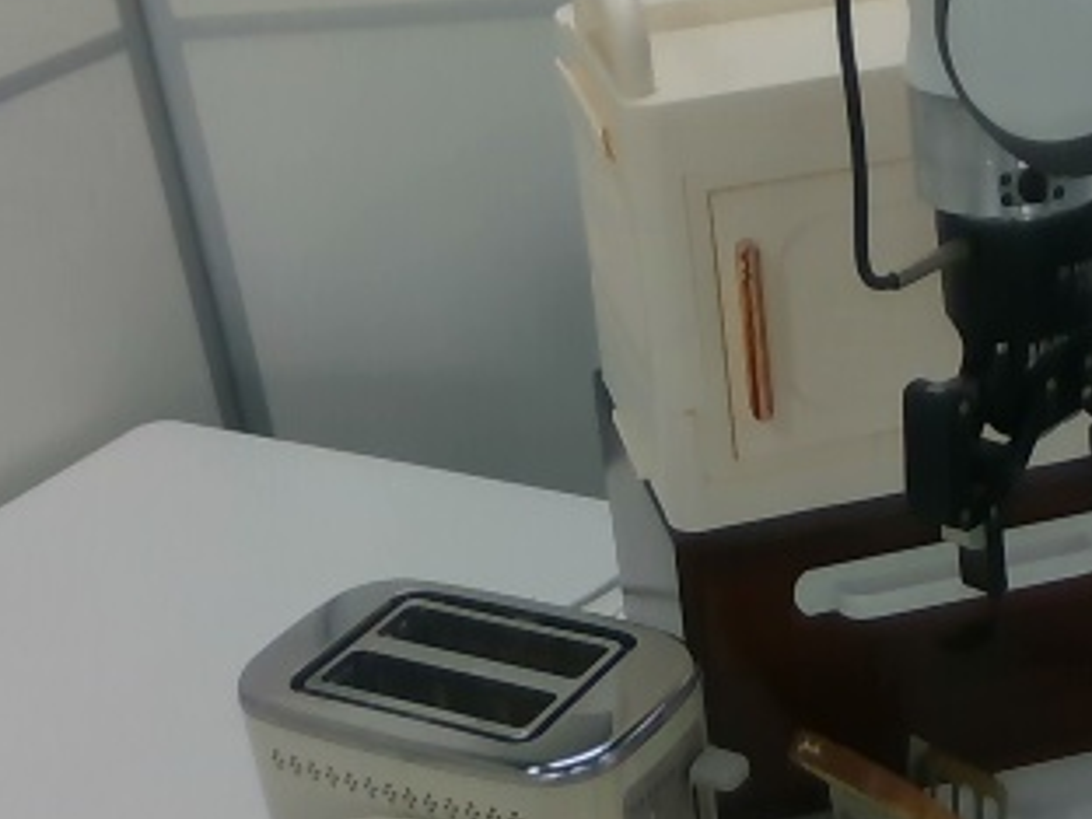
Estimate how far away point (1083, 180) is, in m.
0.826
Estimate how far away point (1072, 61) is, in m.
0.674
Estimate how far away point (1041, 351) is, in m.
0.891
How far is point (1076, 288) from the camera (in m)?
0.855
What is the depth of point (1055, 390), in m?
0.892
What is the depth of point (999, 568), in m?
0.919
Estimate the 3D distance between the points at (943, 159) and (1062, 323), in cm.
8.3
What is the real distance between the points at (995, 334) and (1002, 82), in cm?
18.6
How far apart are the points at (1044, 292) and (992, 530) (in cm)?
10.7
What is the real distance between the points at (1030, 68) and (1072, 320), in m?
0.191
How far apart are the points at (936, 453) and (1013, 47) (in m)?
0.224
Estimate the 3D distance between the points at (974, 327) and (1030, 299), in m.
0.029
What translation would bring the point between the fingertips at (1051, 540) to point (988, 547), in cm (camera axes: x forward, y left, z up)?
-4.3, 3.3, -0.6
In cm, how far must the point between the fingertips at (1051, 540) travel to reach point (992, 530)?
5.9
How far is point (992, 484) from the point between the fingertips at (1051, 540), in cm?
7.4
